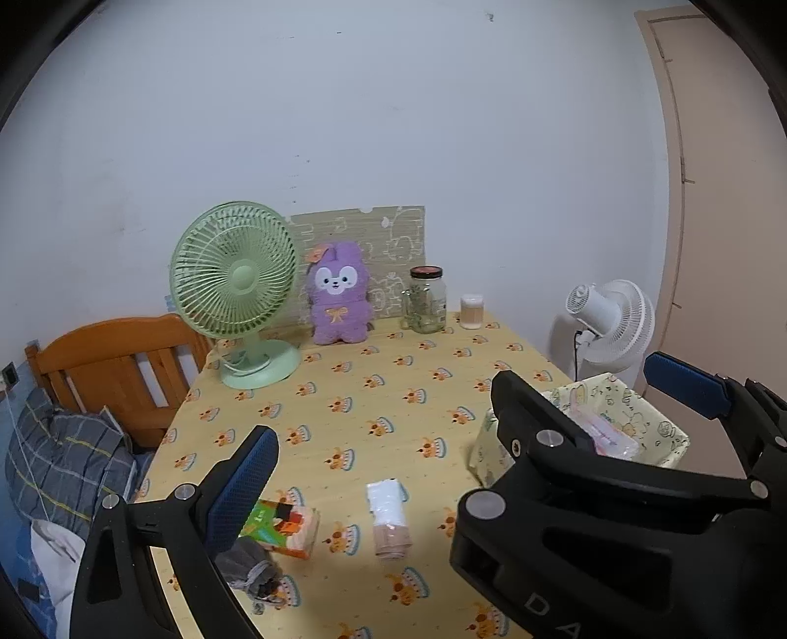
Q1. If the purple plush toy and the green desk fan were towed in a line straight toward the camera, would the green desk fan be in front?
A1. yes

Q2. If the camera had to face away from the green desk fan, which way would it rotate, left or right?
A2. right

